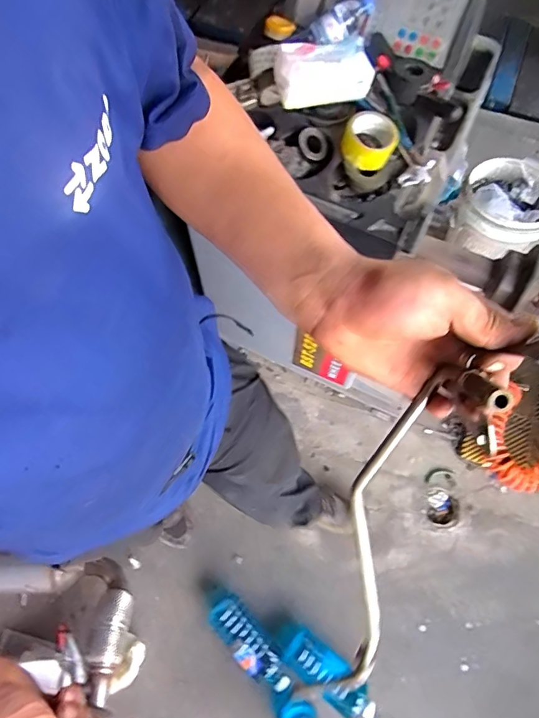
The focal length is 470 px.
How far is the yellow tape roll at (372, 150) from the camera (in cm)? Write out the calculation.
Endpoints: (371, 110), (371, 173)
True span ≈ 10.6 cm
Apparent span = 173 - 110 = 63 px
Distance = focal length · true span / apparent span = 470 · 10.6 / 63 = 79.1 cm
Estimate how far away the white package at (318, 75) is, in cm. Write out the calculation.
Endpoints: (274, 77), (375, 74)
True span ≈ 16.7 cm
Apparent span = √((375 - 274)² + (77 - 74)²) = 101 px
Distance = focal length · true span / apparent span = 470 · 16.7 / 101 = 77.7 cm
